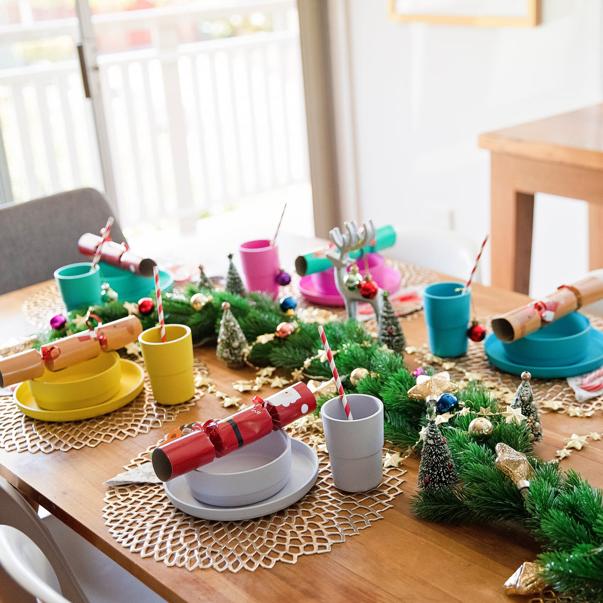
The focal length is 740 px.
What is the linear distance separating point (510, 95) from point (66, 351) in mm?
2193

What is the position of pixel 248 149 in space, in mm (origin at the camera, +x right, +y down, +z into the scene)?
(-345, -993, 4859)

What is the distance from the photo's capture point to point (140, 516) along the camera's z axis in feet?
2.82

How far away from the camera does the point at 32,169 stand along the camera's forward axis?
13.3 feet

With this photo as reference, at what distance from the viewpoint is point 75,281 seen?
1.41 meters

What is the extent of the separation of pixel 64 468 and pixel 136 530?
7.7 inches

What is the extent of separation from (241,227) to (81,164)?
264 centimetres

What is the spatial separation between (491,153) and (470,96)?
0.80 metres

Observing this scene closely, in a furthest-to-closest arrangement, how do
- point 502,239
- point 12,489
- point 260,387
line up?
point 502,239
point 260,387
point 12,489

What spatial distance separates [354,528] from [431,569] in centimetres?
10

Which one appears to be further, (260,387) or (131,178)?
(131,178)

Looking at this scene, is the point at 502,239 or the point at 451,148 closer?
the point at 502,239

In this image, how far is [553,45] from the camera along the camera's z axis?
8.53ft

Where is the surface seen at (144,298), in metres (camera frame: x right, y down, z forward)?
(-0.29, -0.01, 1.39)

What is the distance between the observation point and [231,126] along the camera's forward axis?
15.6 ft

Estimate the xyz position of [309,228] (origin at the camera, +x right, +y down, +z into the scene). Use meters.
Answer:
(0.05, -0.47, 4.74)

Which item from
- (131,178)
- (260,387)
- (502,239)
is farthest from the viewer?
(131,178)

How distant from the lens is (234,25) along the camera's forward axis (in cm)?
618

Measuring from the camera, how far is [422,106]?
3123 millimetres

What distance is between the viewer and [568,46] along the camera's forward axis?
2.56 m

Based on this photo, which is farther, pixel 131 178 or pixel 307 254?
pixel 131 178

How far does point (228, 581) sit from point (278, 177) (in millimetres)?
4473

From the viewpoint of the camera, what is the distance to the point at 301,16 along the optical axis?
3297 mm
